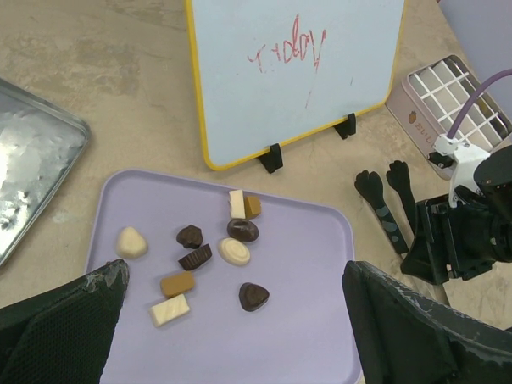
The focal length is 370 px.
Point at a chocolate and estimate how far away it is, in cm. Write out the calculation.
Pixel: (242, 230)
Endpoints: (227, 230), (258, 230)
Apparent size = 258 − 227 = 31 px
Physical size ≈ 3.4 cm
Depth = focal length × physical size / apparent size = 370 × 3.4 / 31 = 40.6 cm
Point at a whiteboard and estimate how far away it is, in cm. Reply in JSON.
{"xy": [292, 57], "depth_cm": 41.7}
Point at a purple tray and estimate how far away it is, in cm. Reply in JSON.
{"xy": [278, 349], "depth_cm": 39.2}
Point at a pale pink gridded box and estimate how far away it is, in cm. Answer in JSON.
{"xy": [425, 102], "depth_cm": 58.9}
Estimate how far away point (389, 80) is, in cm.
56.3
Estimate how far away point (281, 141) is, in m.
0.47
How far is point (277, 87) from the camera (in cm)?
42.2
